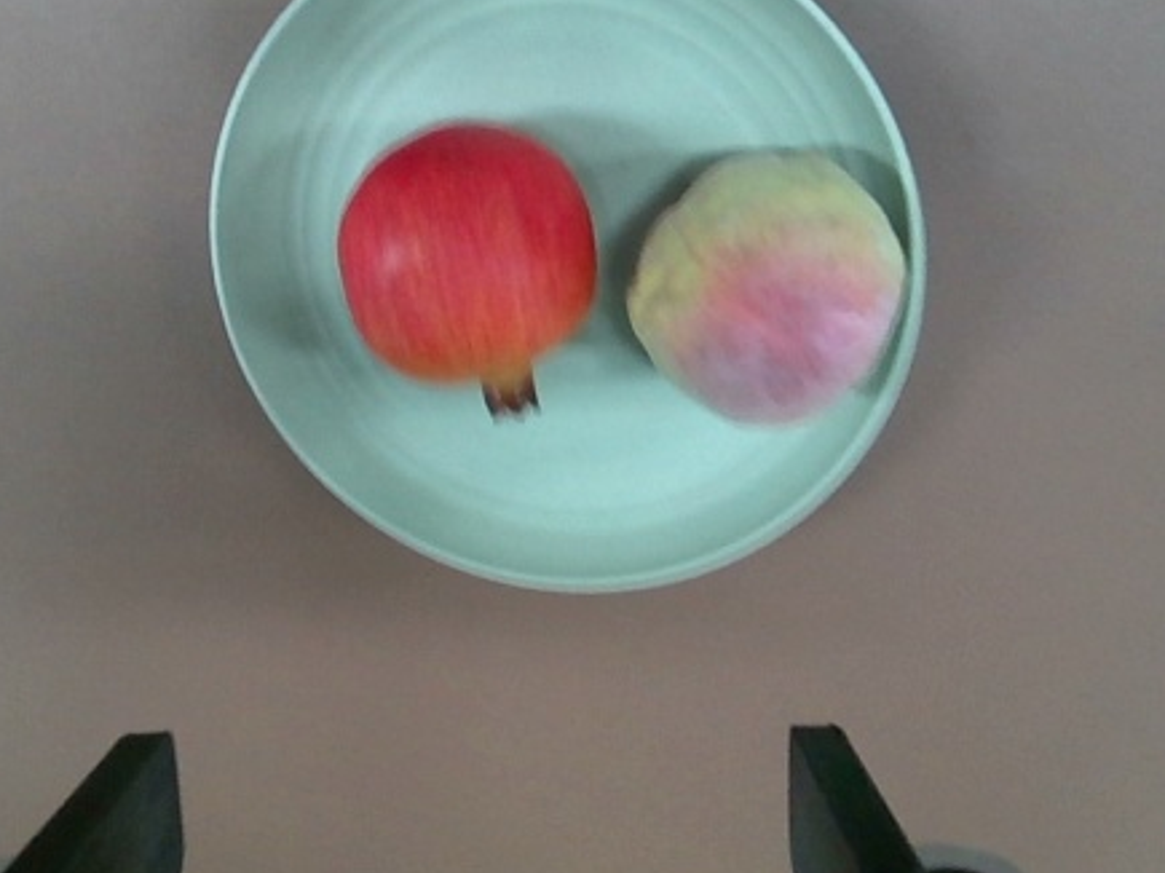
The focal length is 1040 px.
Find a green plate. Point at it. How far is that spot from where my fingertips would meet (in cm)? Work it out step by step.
Where the fingertips would meet: at (484, 745), depth: about 16.4 cm
Green plate: at (595, 22), depth: about 31.2 cm
Forward = object depth - fingertip depth = 31.2 - 16.4 = 14.8 cm
Right of the fingertips: about 2.4 cm
Down from the fingertips: about -16.4 cm
Distance = sqrt(forward^2 + right^2 + down^2) = sqrt(14.8^2 + 2.4^2 + (-16.4)^2) = 22.2 cm
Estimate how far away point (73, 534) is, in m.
0.436
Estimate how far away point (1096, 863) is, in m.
0.398
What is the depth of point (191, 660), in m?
0.451
